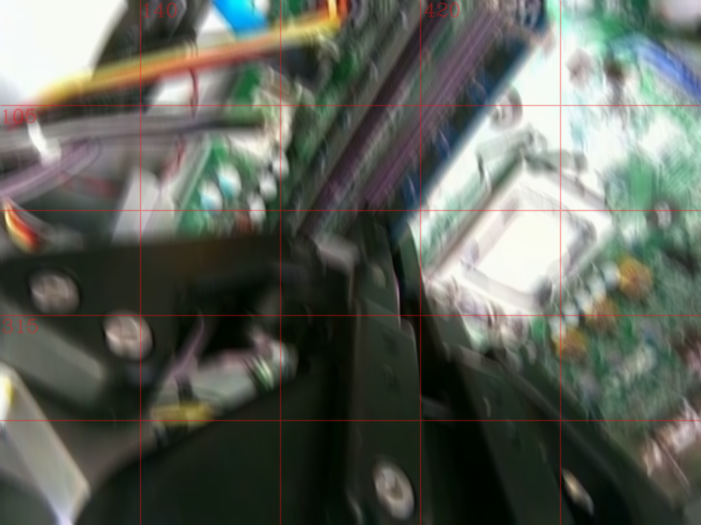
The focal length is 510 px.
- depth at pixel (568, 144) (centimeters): 17.7
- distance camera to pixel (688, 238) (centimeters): 19.5
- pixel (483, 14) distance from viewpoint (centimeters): 15.3
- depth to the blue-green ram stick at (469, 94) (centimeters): 15.2
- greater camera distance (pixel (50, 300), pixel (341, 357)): pixel (341, 357)
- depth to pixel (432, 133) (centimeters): 16.5
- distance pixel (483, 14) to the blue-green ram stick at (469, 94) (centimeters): 2.4
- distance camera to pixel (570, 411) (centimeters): 10.8
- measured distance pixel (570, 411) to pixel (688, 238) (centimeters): 12.7
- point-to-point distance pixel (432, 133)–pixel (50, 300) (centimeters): 12.6
